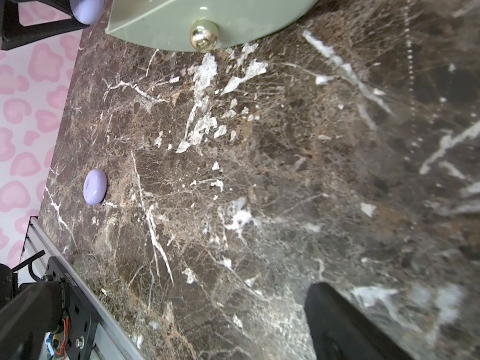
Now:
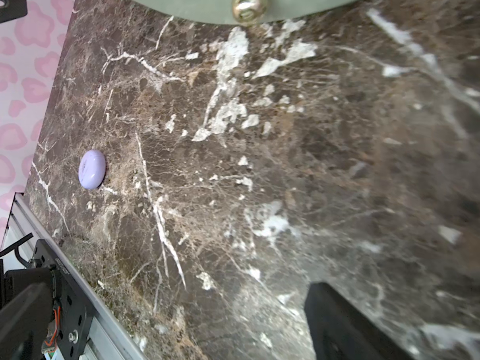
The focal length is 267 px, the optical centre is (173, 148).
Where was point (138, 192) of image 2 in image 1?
[134, 203]
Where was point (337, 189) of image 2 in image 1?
[286, 182]
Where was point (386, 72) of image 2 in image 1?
[317, 81]
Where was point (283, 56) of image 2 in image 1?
[243, 74]
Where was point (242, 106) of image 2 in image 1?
[214, 119]
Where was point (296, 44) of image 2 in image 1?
[252, 64]
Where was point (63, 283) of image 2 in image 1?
[71, 294]
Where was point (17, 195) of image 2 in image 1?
[32, 219]
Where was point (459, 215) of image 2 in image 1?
[374, 192]
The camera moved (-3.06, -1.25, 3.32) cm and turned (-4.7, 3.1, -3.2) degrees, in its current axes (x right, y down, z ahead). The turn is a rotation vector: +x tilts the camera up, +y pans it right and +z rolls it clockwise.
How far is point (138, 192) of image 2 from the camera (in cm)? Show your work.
Same point in image 1: (134, 203)
Lens distortion: small
Without the rotation = (134, 203) rotated by (4.7, -3.1, 3.2) degrees = (117, 178)
Disparity in x = 117 − 138 = -21 px
Pixels from centre = 117 − 173 = -56 px
Depth = (focal length × move right − pixels from centre × move ahead) ÷ disparity = (267 × (-3.06) − (-56) × 3.32) ÷ (-21) = (-817.02 − (-185.92)) ÷ (-21) = -631.1 ÷ (-21) = 30.1 cm
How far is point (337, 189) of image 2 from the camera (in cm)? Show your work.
Same point in image 1: (286, 182)
Lens distortion: small
Without the rotation = (286, 182) rotated by (4.7, -3.1, 3.2) degrees = (267, 165)
Disparity in x = 267 − 337 = -70 px
Pixels from centre = 267 − 173 = 94 px
Depth = (focal length × move right − pixels from centre × move ahead) ÷ disparity = (267 × (-3.06) − 94 × 3.32) ÷ (-70) = (-817.02 − 312.08) ÷ (-70) = -1129.1 ÷ (-70) = 16.1 cm
